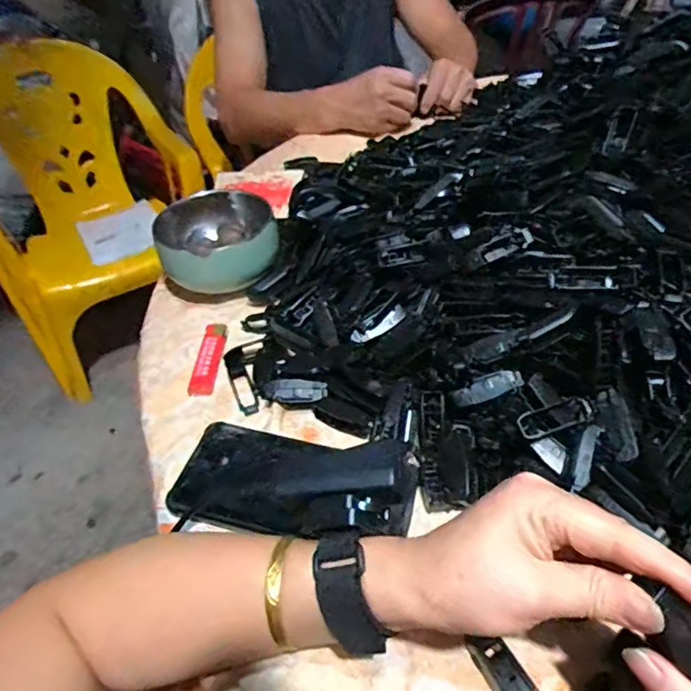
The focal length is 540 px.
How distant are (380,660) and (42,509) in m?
1.320

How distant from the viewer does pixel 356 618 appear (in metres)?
0.252

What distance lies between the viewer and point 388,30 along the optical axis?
1.119 meters

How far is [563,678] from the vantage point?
0.289 metres

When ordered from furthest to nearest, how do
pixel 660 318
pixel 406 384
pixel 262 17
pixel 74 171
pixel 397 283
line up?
1. pixel 74 171
2. pixel 262 17
3. pixel 397 283
4. pixel 406 384
5. pixel 660 318

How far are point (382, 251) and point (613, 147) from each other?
0.676 ft

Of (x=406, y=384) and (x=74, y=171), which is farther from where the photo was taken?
(x=74, y=171)

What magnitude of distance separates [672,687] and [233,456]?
0.282 metres

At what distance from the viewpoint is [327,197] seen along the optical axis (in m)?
0.543

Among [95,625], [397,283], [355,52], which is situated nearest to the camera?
[95,625]

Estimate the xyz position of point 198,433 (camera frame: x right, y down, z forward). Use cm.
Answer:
(-11.5, 6.9, 41.9)

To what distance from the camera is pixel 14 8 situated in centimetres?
198.1

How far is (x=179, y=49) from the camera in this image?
1.834m

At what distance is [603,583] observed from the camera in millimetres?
224

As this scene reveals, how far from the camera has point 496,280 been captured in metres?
0.407

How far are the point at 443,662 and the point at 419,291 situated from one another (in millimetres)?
262

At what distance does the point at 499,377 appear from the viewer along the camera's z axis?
1.228 ft

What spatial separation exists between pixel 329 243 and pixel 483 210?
0.144 meters

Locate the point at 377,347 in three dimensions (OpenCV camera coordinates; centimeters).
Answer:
(2.6, 0.1, 42.9)

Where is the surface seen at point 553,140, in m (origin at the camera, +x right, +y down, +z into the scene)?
(0.176, -0.173, 0.454)

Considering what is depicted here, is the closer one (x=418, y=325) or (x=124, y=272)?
(x=418, y=325)

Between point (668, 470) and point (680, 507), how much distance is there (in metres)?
0.021

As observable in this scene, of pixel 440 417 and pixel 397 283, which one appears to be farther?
pixel 397 283
